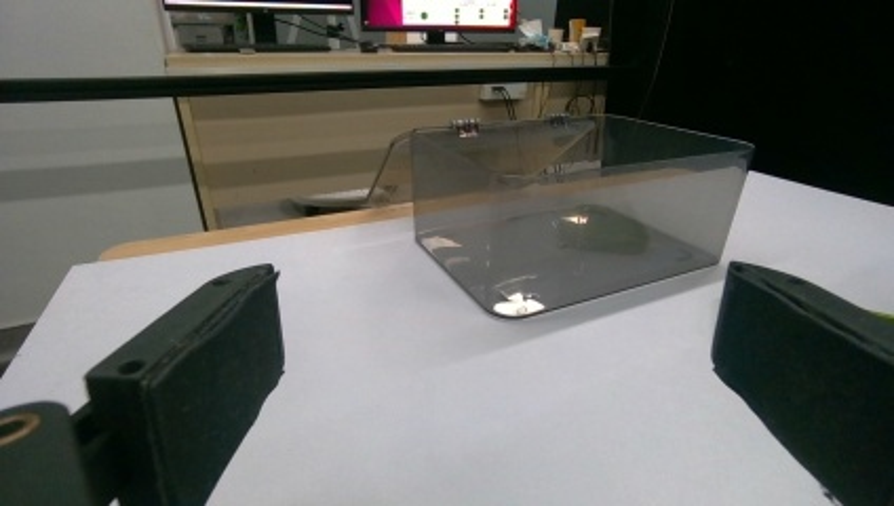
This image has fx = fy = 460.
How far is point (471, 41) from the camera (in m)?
1.823
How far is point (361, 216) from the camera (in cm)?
53.0
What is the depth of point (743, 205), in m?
0.519
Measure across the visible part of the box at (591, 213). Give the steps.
Actual size ≈ 25.8 cm
Edge pixels: (413, 222), (735, 207)
Size in the image = √((735 - 413)² + (222 - 207)²) = 322 px
